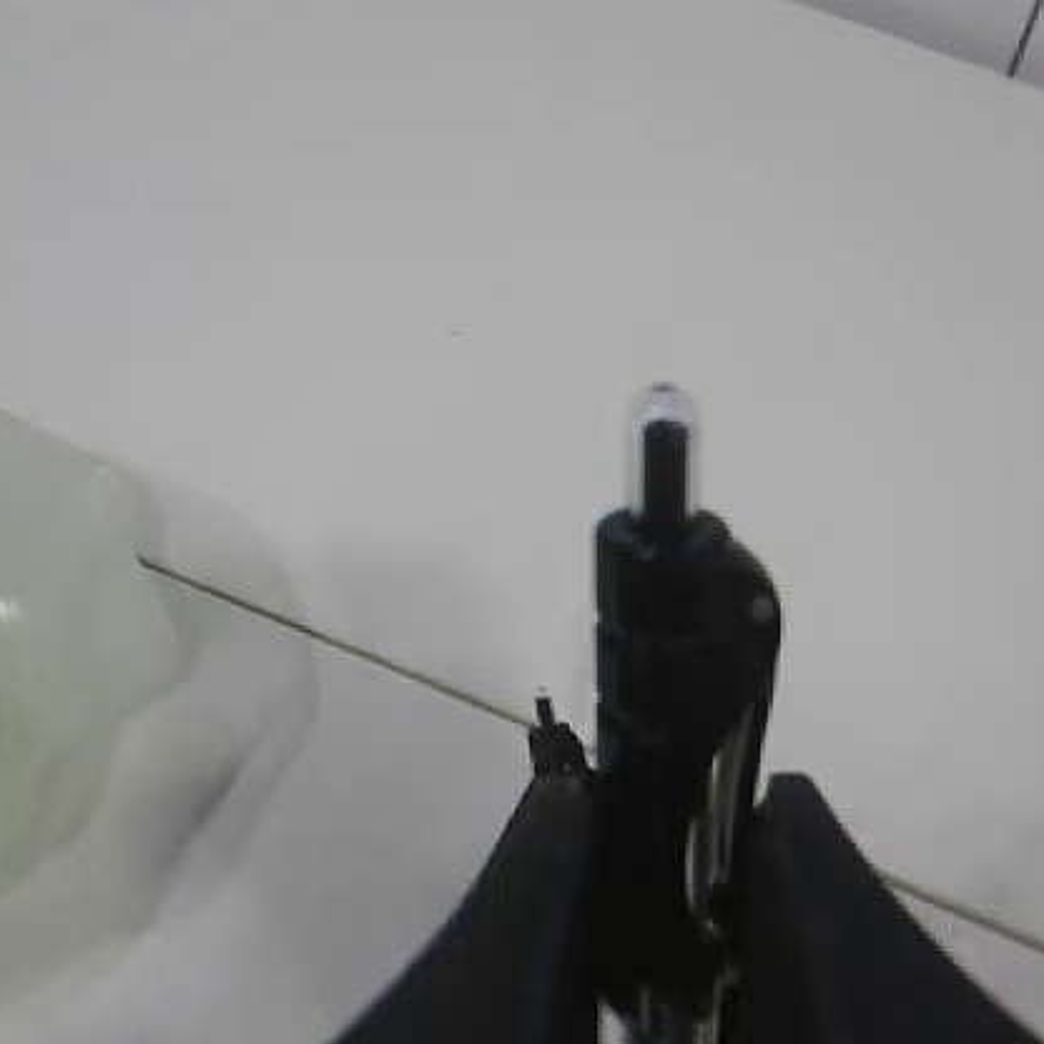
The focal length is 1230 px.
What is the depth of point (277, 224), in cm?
59.1
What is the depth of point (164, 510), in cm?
48.0
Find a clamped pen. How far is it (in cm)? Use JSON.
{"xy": [686, 638], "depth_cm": 10.2}
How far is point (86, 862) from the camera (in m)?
0.39
